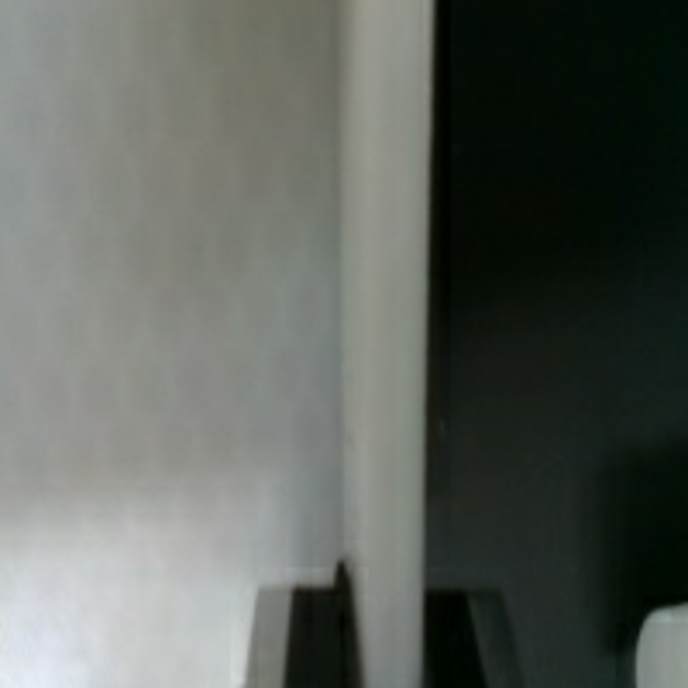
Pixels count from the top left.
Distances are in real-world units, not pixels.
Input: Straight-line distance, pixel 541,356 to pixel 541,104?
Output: about 2.5 cm
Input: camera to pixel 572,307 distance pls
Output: about 9.8 cm
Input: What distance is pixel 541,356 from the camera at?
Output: about 9.8 cm
